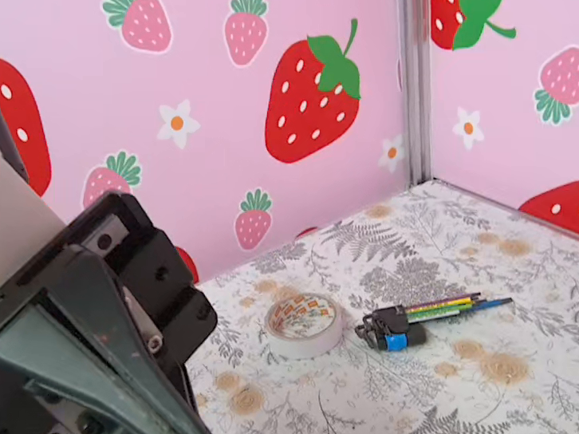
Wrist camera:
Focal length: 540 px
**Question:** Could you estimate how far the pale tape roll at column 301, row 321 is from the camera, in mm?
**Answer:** 643mm

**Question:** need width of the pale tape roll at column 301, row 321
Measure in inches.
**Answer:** 3.6in

